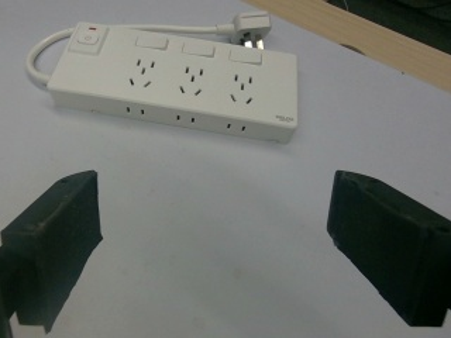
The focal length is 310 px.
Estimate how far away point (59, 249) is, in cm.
7.2
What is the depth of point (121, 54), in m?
0.276
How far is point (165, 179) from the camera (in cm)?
24.9
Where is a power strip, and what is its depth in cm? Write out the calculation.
Position in the image: (195, 83)
Edge pixels: (59, 61), (297, 100)
Apparent size = sqrt((297 - 59)**2 + (100 - 61)**2) = 241 px
Physical size ~ 21.0 cm
Distance from the camera = focal length * physical size / apparent size = 310 * 21.0 / 241 = 27.0 cm
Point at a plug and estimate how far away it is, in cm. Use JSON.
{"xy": [251, 23], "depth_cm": 29.1}
